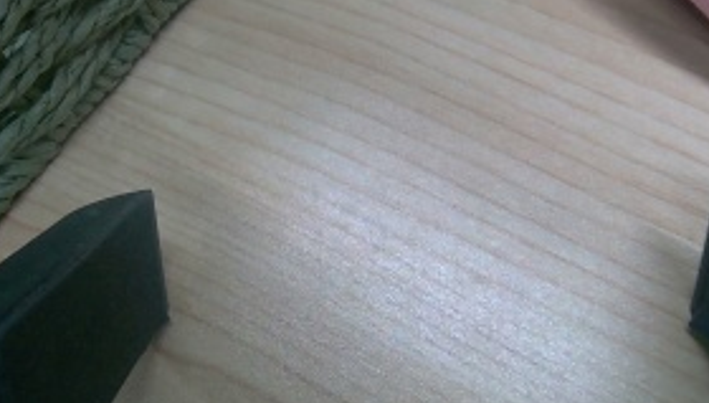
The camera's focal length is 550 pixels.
the worktop at column 451, row 183 distance from viewpoint: 4.2 inches
depth to pixel column 457, row 148: 4.3 inches
estimated depth of pixel column 672, row 216: 4.0 inches
Euclidean distance the worktop at column 451, row 183 to pixel column 672, row 216: 1.7 inches
pixel column 659, row 262 camera range: 3.9 inches
lens-to-pixel column 168, row 160 distance: 4.4 inches
